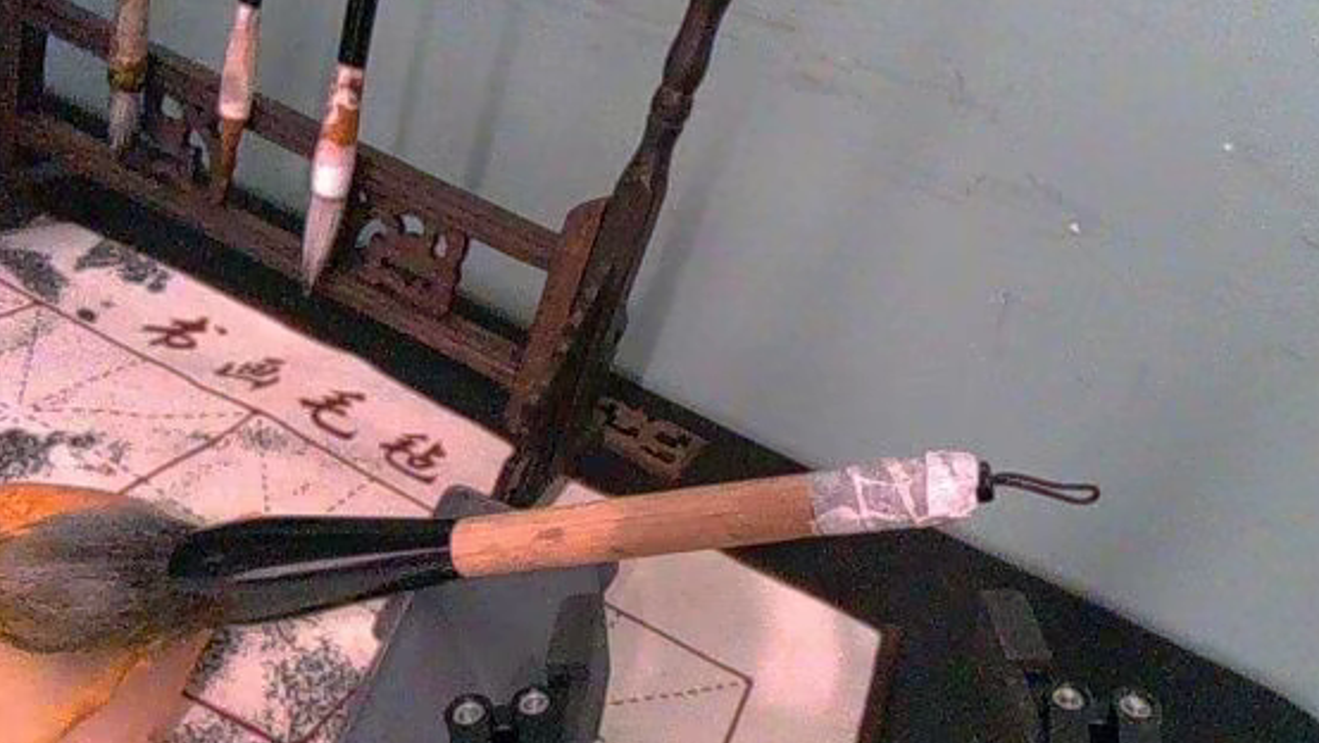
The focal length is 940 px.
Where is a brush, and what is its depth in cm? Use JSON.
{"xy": [341, 115], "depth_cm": 29.8}
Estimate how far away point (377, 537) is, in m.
0.22
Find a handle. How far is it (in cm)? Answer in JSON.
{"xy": [934, 489], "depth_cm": 18.2}
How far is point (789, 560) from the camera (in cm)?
38.4
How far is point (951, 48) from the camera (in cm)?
37.4
